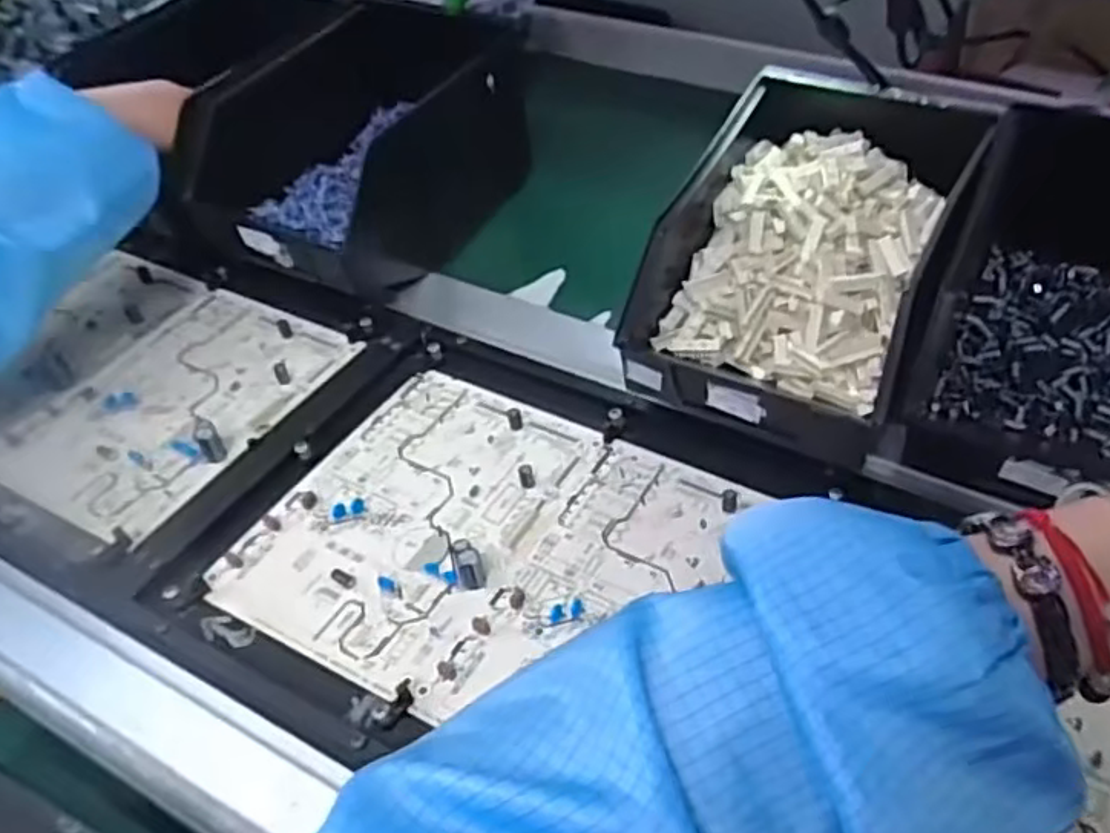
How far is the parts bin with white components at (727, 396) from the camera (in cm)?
52.8
